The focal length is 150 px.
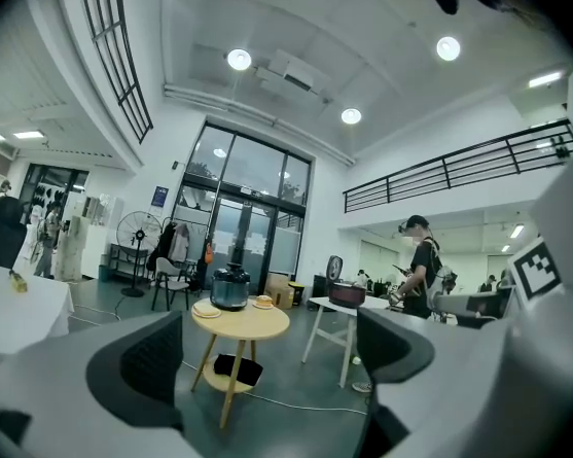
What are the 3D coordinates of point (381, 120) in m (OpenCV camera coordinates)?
(2.809, -3.176, 3.729)

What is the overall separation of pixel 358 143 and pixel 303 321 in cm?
564.0

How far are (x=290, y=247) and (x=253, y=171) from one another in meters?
2.447

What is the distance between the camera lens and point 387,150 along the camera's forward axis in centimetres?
402.0

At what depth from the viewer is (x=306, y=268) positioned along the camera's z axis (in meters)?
4.249

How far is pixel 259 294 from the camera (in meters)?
3.868

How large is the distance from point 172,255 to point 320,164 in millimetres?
4945

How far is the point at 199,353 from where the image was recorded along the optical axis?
3.727 feet

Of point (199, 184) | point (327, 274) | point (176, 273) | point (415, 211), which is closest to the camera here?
point (327, 274)

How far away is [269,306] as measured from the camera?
1.041 m

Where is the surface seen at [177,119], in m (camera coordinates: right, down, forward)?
(-2.767, -2.909, 3.032)

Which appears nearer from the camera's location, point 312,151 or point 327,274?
point 327,274

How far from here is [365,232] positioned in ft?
18.591

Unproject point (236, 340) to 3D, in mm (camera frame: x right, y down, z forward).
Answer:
(-599, 1362, 1574)

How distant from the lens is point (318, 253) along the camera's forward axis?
4.508m

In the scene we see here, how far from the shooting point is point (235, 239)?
3765 mm

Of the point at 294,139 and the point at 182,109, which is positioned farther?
the point at 294,139

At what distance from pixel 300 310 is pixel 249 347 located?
6.786 ft

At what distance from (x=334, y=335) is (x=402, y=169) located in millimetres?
4232

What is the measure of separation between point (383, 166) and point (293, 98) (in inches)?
123.42

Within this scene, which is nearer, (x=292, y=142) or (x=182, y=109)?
(x=182, y=109)

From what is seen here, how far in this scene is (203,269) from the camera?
3041 mm

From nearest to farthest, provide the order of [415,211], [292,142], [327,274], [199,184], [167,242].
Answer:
[327,274], [167,242], [415,211], [199,184], [292,142]
